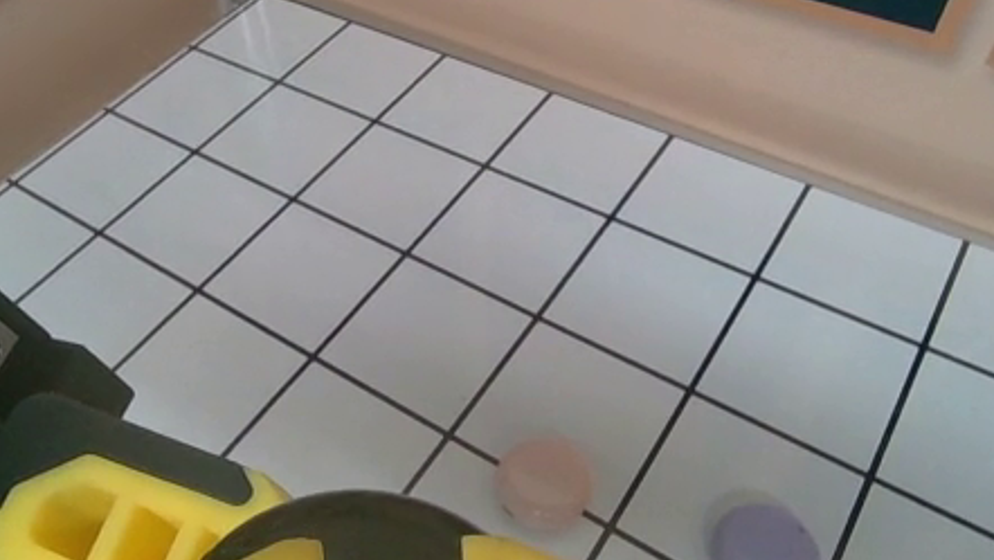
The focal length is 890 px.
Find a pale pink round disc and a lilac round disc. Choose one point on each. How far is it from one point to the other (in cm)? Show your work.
Pale pink round disc: pixel (545, 477), depth ≈ 46.3 cm
Lilac round disc: pixel (765, 556), depth ≈ 43.6 cm
Offset across the image ≈ 11.0 cm
Depth offset = 46.3 − 43.6 = 2.7 cm
Distance = √(offset across the image² + depth offset²) = √(11.0² + 2.7²) = 11.3 cm
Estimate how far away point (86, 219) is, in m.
0.65
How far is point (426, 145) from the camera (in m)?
0.67
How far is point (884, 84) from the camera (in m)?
0.56
